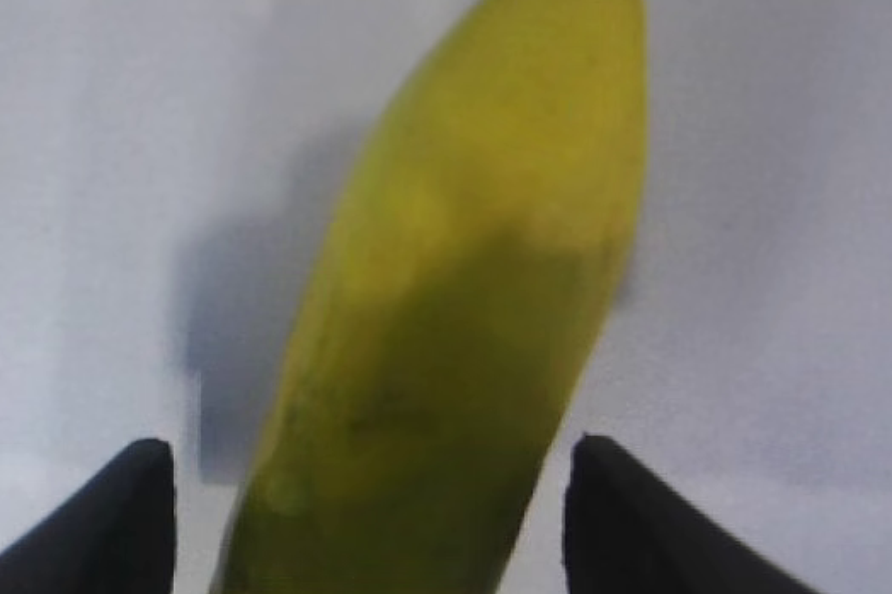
Q: in the gripper's frame, how should the end effector translate to align with the banana located at (458, 356)?
a: right 9 mm, up 33 mm b: right 9 mm, down 33 mm
a: right 9 mm, up 33 mm
